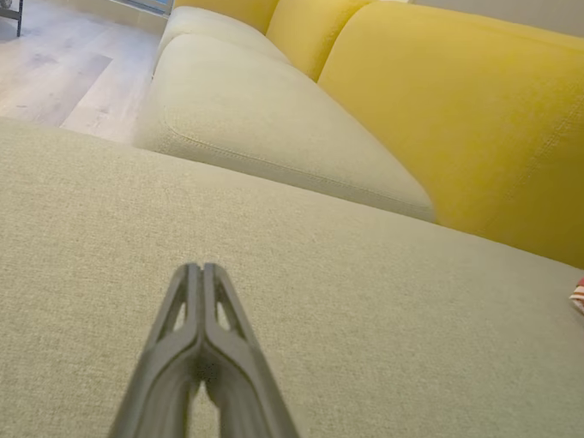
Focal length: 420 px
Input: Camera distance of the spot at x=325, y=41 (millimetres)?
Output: 1786 mm
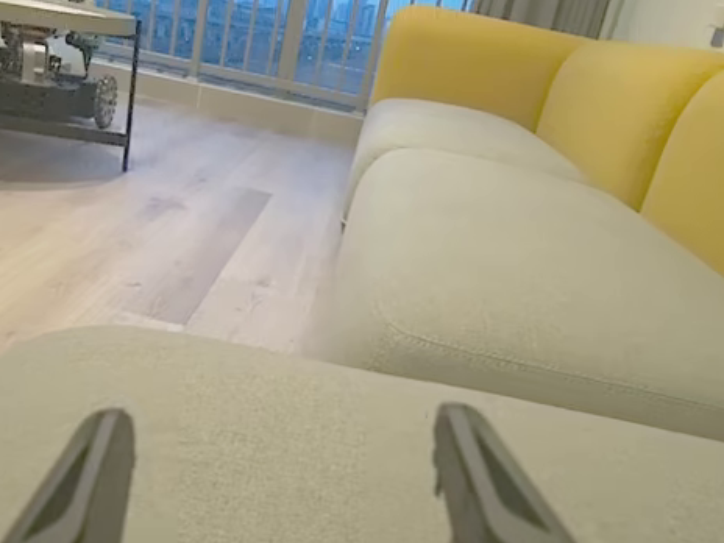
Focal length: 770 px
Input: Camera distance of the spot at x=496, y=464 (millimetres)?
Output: 93 mm
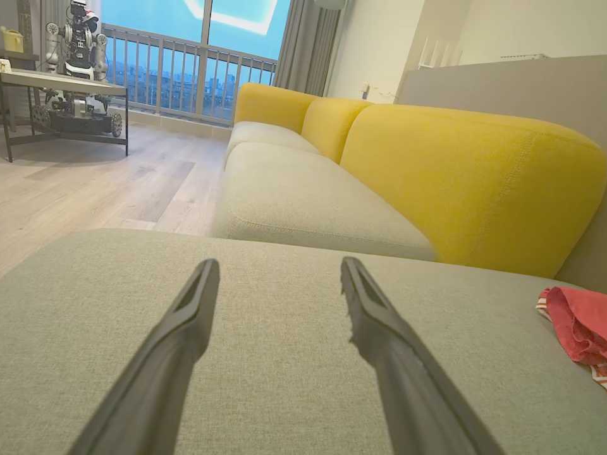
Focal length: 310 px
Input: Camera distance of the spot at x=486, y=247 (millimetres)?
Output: 777 mm
